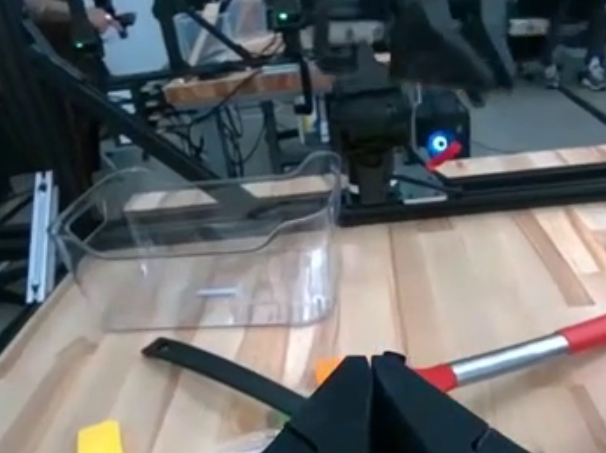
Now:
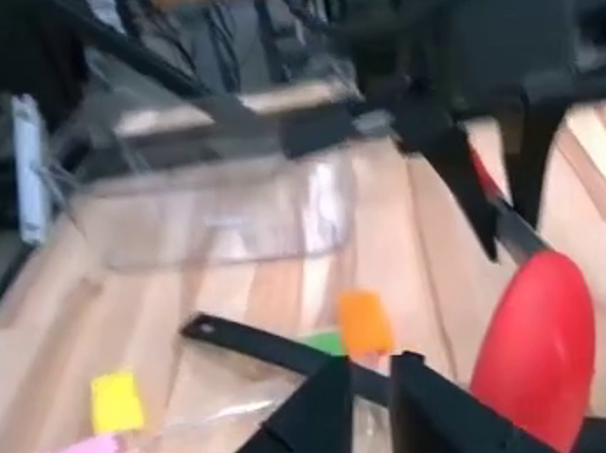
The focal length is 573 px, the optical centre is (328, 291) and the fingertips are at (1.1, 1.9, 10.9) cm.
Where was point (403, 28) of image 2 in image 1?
[394, 131]
